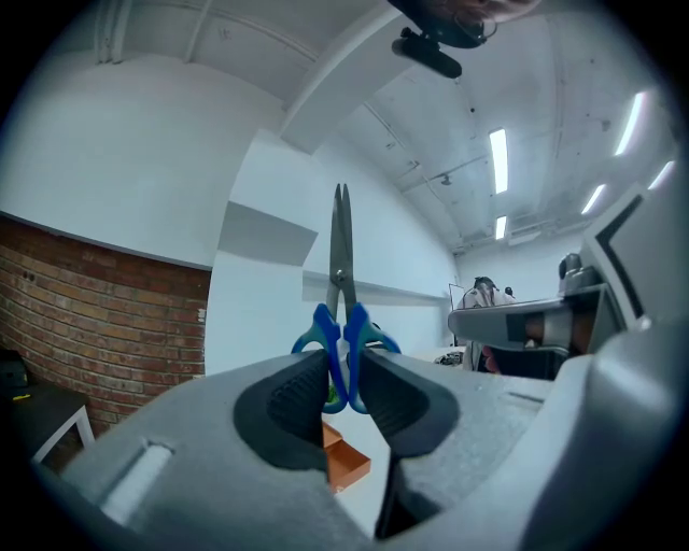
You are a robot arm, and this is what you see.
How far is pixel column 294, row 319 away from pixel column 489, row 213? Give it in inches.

166.0 in.

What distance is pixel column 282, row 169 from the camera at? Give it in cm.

66.5 cm.

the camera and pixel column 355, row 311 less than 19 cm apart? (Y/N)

Y.

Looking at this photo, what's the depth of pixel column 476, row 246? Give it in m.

3.820 m.

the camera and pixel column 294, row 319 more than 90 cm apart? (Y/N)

N.

